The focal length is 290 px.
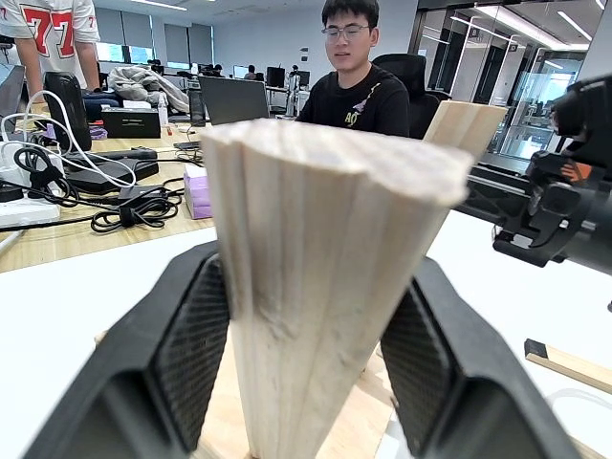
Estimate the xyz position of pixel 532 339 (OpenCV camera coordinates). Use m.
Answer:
(0.244, 0.111, 0.312)

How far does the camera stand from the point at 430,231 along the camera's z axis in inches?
2.04

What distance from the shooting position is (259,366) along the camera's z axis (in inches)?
3.40

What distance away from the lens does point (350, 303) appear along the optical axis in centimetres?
6.3

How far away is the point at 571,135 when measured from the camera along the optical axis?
157mm

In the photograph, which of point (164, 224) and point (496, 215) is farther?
point (164, 224)

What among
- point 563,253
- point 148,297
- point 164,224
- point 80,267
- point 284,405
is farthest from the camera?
point 164,224

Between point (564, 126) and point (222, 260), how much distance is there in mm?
195

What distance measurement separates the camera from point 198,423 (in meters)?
0.070

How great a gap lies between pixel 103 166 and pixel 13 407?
56.2cm

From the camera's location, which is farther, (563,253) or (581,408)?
(581,408)

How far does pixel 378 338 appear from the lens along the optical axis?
0.071 metres

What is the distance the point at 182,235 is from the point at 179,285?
1.410ft

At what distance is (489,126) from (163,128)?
4.453 ft

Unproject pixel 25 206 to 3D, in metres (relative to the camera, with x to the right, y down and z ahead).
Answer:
(-0.441, -0.049, 0.452)

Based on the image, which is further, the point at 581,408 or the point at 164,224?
the point at 164,224

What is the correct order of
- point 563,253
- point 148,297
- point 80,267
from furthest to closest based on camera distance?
point 80,267 > point 563,253 > point 148,297

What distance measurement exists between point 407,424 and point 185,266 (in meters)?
0.064

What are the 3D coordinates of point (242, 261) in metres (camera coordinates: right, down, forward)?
(-0.015, 0.006, 0.067)

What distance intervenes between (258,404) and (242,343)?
0.092 ft

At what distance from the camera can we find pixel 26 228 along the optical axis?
1.418ft

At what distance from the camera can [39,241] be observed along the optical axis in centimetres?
41.5

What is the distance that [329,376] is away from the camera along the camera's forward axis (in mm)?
79
